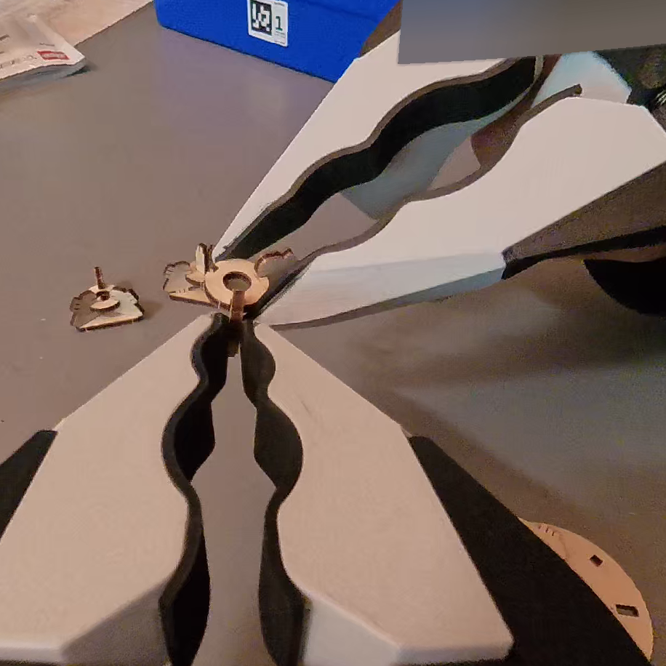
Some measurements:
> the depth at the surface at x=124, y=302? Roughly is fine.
25 centimeters.
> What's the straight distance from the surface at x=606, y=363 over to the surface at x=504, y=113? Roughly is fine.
13 centimeters.
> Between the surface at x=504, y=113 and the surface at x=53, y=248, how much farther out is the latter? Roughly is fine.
10 centimeters.
